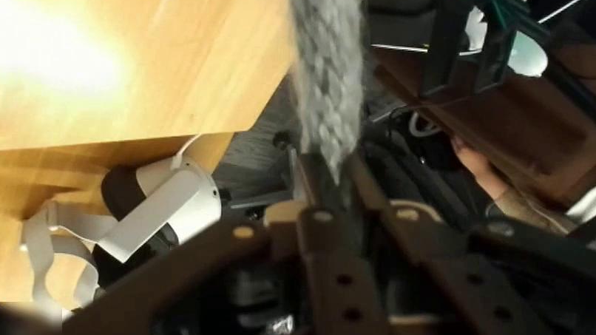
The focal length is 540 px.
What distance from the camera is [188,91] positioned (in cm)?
33.1

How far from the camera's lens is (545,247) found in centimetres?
12.0

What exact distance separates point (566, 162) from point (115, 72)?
174.7 centimetres

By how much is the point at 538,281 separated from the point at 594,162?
179.9 centimetres

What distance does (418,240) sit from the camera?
0.398 ft

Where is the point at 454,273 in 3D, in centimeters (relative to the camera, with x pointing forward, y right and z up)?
(10.2, 2.8, -1.9)

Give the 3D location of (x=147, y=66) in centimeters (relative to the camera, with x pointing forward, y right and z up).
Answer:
(29.7, -8.4, 5.7)

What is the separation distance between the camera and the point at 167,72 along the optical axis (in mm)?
309

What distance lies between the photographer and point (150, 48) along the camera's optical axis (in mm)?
288

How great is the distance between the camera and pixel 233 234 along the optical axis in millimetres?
120

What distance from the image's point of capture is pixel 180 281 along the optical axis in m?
0.101

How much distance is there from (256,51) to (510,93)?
66.32 inches

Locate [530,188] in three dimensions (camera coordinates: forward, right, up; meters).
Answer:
(1.913, 0.776, -0.071)

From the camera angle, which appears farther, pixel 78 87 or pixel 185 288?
pixel 78 87

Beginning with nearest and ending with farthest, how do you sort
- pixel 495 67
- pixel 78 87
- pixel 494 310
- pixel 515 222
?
pixel 494 310 < pixel 515 222 < pixel 78 87 < pixel 495 67

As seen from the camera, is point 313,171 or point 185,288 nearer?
point 185,288

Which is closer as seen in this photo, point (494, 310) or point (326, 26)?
point (494, 310)

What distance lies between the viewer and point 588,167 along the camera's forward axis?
173.1 centimetres

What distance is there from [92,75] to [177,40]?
0.049m

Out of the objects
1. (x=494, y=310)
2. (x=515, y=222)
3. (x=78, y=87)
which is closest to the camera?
(x=494, y=310)

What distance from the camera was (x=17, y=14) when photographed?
0.230 metres

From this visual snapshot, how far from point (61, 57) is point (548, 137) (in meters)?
1.782

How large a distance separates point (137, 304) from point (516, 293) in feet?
0.217
